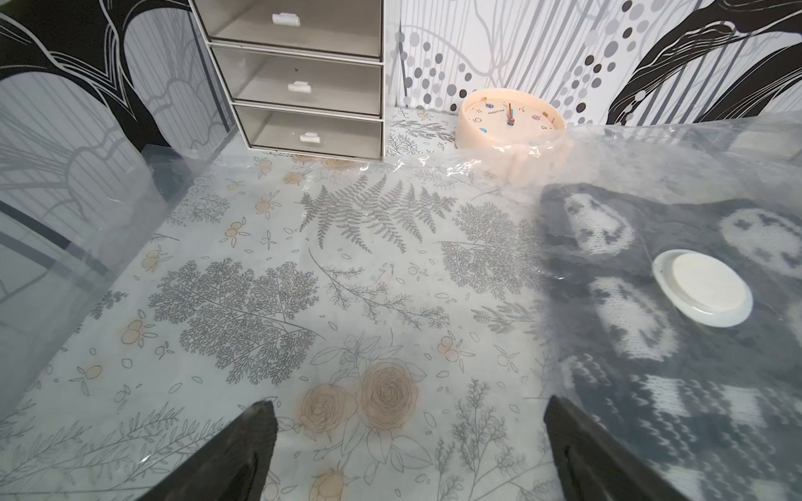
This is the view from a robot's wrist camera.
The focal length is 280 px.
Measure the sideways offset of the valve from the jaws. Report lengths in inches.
Right 9.7 inches
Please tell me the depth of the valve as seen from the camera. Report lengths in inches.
Approximately 9.2 inches
